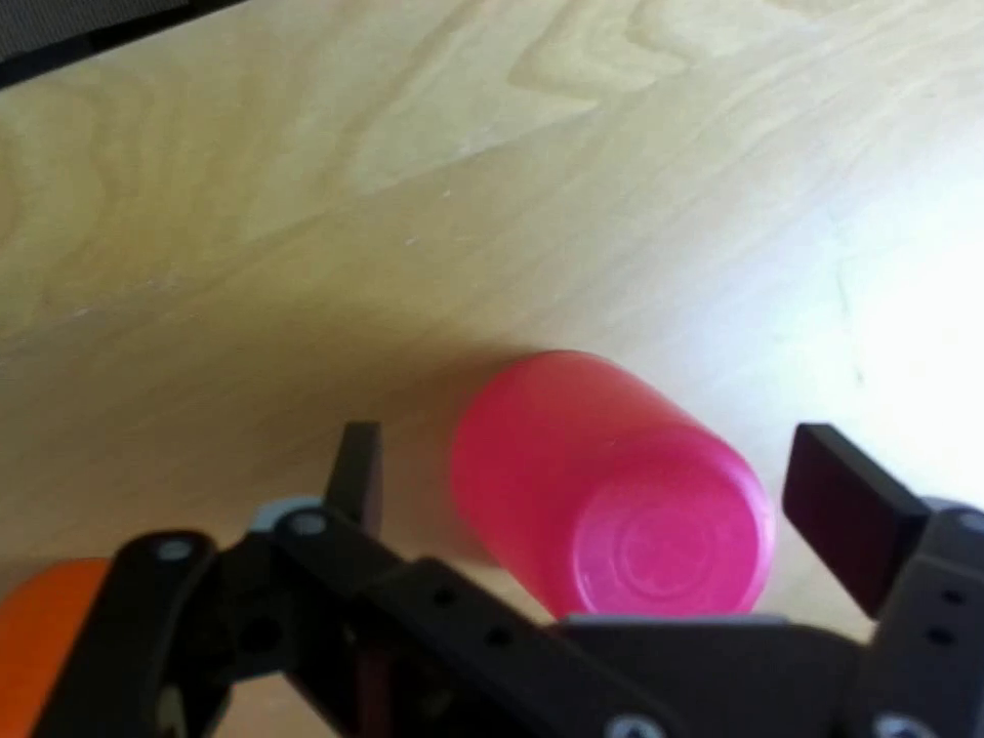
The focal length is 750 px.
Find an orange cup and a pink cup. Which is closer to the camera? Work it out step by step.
Orange cup: pixel (13, 656), depth ≈ 19.0 cm
Pink cup: pixel (598, 482), depth ≈ 16.6 cm
Depths: 16.6 < 19.0
Closer to the camera: pink cup
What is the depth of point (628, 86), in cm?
24.1
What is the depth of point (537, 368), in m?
0.235
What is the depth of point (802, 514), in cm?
15.3
